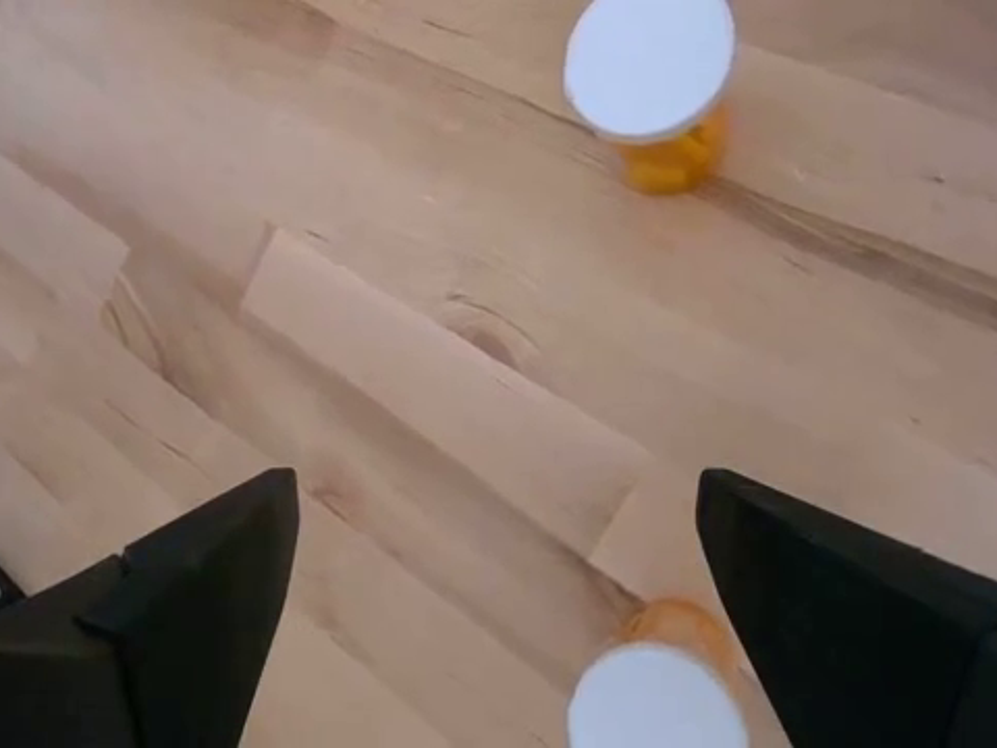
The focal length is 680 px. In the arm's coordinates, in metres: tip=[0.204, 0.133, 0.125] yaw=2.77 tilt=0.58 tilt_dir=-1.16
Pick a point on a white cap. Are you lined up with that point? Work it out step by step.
White cap: pixel (651, 44)
Spot straight below the gripper: (640, 444)
Offset right in the image ≈ 0.013 m
Offset up in the image ≈ 0.110 m
Image right, in the arm's axes = (cos(yaw), sin(yaw)) = (cos(2.77), sin(2.77)) = (-0.932, 0.363)
Image up, in the arm's axes = (-sin(yaw), cos(yaw)) = (-0.363, -0.932)
Move = offset right × image right + offset up × image up = 0.013 × (-0.932, 0.363) + 0.110 × (-0.363, -0.932) = (-0.052, -0.098) m
Goal = tip + move = (0.204, 0.133) + (-0.052, -0.098) = (0.152, 0.035) m
Distance to move = √((-0.052)² + (-0.098)²) = 0.111 m
Lined up (within 0.02 m)? 0.111 ≥ 0.02, so no
